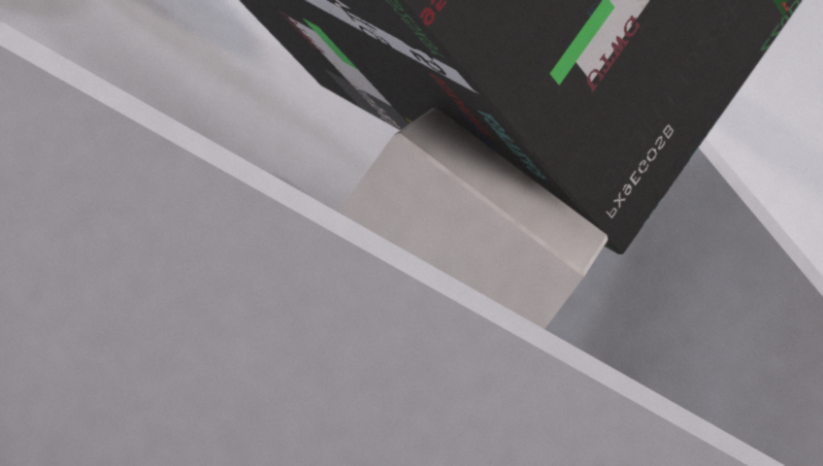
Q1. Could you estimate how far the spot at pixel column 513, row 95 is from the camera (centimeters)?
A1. 65.1

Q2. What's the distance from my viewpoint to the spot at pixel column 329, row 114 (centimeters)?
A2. 87.6

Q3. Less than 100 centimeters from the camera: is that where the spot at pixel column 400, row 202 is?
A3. yes

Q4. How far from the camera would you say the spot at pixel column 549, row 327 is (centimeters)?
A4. 80.1

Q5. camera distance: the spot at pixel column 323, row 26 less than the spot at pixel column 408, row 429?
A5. no

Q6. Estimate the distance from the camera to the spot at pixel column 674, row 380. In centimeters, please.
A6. 73.8

